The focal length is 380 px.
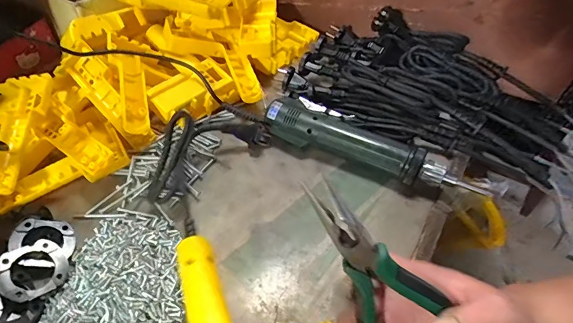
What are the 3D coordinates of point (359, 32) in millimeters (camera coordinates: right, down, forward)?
(112, -205, 634)

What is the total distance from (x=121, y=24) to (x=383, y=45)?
36.7 centimetres

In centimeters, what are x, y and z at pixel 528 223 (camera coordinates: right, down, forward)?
(88.8, 23.4, 154.0)

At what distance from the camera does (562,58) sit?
564 millimetres

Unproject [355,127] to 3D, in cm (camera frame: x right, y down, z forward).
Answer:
(7.7, -3.9, 45.9)

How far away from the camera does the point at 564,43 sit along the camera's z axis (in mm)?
556

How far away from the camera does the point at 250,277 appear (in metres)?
0.36

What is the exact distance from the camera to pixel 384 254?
9.04 inches

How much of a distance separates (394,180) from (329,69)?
183 mm

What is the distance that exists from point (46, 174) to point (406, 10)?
0.53 meters

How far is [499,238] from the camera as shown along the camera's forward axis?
96.8 centimetres

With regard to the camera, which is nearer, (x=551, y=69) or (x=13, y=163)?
(x=13, y=163)

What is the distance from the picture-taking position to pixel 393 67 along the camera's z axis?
532 mm

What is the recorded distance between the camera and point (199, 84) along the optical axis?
48.2 cm

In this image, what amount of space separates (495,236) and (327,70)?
2.226 ft

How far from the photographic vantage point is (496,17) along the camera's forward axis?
1.754ft

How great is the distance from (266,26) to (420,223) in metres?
0.34

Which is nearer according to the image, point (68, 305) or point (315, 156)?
point (68, 305)

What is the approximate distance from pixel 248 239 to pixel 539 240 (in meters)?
1.53

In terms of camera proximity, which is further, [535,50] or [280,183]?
[535,50]

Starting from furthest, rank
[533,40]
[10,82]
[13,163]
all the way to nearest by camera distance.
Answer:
1. [533,40]
2. [10,82]
3. [13,163]

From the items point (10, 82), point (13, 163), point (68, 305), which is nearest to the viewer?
point (68, 305)

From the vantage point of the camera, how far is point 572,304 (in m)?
0.32
